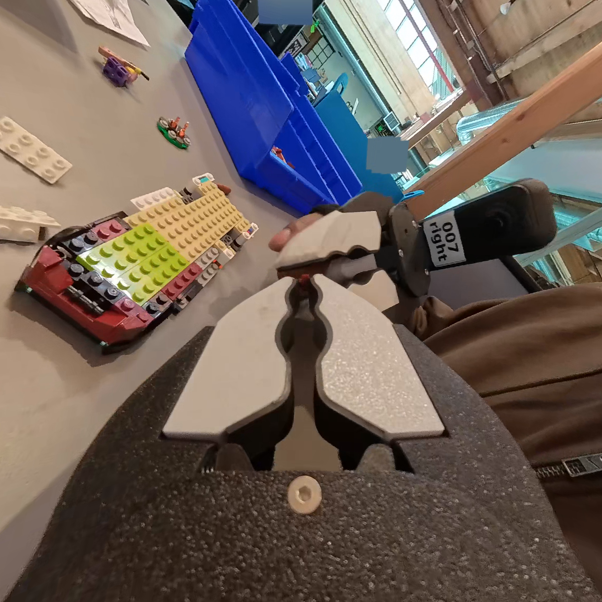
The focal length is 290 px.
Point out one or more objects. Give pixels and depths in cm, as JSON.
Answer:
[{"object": "green round build", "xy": [174, 132], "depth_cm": 28.1}, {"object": "purple build", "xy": [117, 69], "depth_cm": 25.4}]

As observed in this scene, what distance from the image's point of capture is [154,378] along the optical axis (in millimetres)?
77

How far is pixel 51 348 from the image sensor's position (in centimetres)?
12.0

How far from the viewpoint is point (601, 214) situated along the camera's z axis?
2417mm

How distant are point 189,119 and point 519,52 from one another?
5.47 meters

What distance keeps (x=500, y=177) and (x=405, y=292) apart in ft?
18.54

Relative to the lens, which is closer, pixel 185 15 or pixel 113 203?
pixel 113 203

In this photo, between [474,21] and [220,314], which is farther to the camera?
[474,21]

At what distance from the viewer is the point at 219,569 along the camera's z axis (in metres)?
0.04

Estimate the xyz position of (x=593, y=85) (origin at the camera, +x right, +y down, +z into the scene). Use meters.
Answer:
(1.326, -0.978, 1.266)

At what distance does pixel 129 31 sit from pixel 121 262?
1.198ft

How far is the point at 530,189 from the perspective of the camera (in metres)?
0.16

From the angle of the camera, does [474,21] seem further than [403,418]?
Yes

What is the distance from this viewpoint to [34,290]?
0.385 feet

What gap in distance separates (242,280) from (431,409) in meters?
0.21

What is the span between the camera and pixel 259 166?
347mm

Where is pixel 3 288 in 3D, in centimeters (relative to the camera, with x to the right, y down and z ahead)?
(-12.1, -0.5, 11.9)

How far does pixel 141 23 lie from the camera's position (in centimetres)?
39.1
